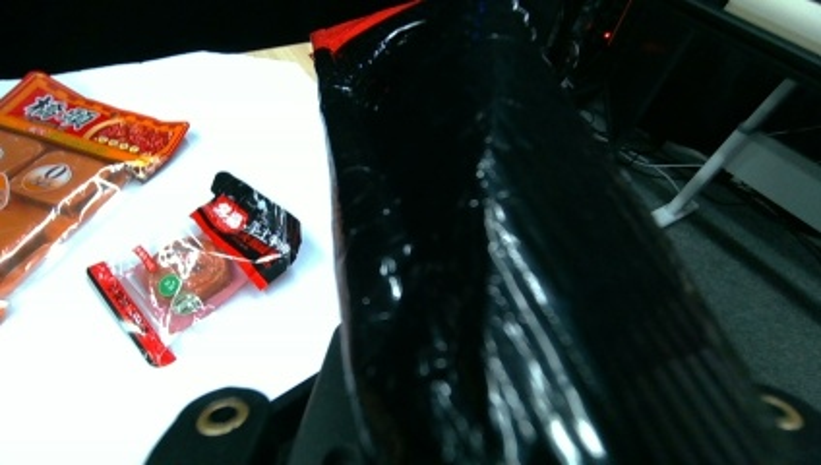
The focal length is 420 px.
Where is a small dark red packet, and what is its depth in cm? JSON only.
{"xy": [243, 221], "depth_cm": 37.6}
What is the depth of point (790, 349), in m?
1.254
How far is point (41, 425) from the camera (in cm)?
27.0
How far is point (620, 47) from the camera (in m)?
1.757
